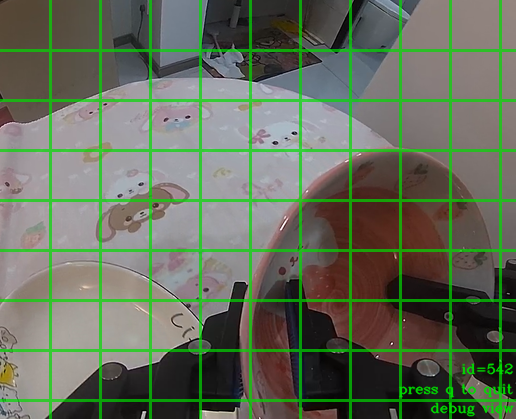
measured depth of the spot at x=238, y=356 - 7.7 cm.
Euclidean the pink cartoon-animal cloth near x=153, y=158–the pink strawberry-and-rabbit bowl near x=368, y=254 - 24.4 cm.
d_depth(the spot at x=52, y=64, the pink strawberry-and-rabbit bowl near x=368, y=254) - 68.6 cm.
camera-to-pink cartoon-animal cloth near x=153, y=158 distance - 29.9 cm.
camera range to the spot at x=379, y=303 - 14.1 cm.
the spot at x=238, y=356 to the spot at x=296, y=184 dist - 26.0 cm.
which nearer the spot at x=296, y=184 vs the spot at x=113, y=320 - The spot at x=113, y=320.
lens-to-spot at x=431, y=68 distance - 39.2 cm.
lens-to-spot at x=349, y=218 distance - 13.3 cm.
